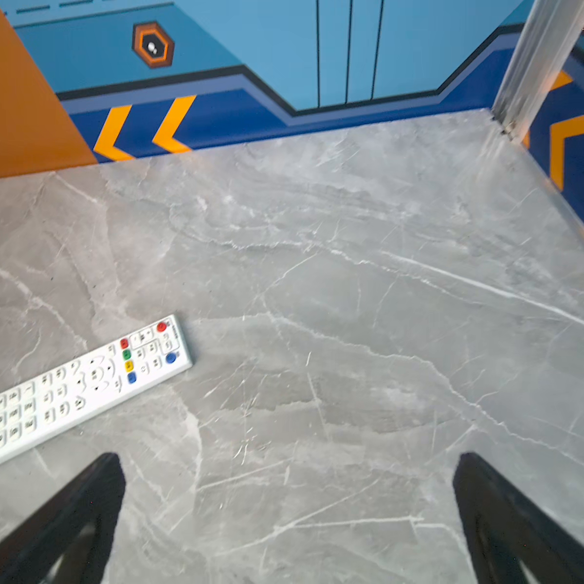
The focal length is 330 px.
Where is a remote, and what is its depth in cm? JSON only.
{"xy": [23, 416], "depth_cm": 25.6}
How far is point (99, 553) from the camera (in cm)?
8.2
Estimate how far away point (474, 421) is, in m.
0.244
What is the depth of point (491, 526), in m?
0.080
